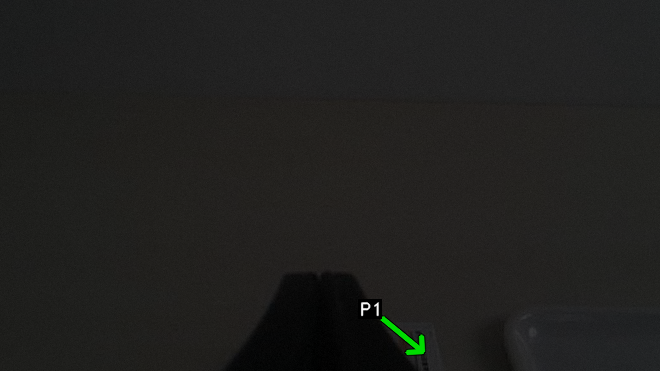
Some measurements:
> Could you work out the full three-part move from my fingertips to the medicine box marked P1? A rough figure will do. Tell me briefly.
About 6 cm right, 17 cm down and 21 cm forward.
